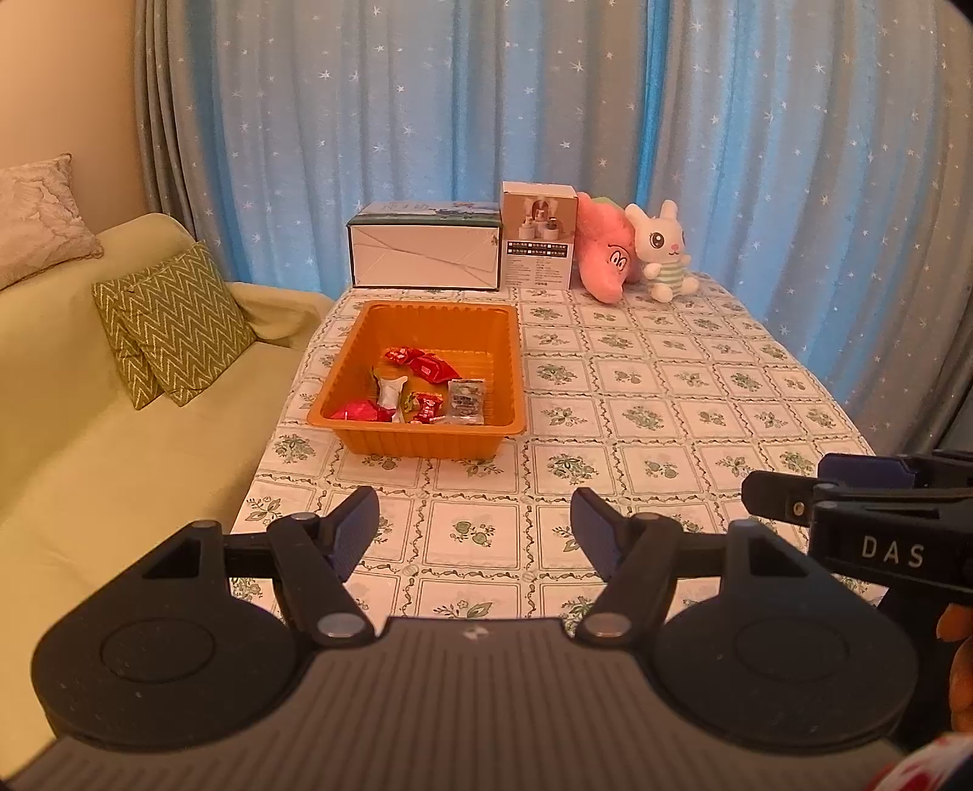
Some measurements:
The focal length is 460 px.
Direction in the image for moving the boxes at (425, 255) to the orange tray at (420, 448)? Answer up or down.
down
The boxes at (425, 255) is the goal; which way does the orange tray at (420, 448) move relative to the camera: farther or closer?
farther
